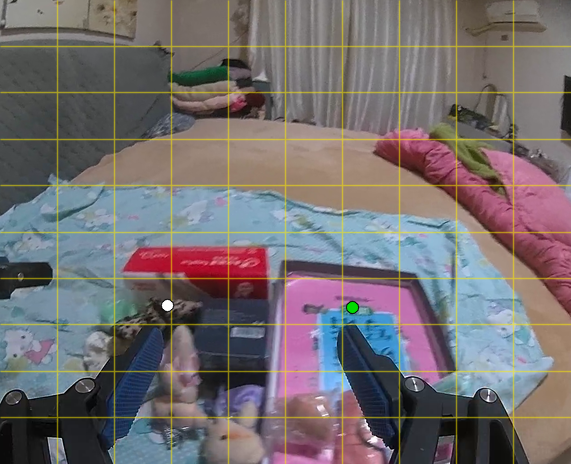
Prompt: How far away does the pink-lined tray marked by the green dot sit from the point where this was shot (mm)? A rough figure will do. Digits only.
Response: 374

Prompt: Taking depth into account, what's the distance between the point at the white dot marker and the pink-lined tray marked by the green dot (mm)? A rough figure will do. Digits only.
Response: 249

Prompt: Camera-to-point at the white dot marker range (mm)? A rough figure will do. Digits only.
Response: 245

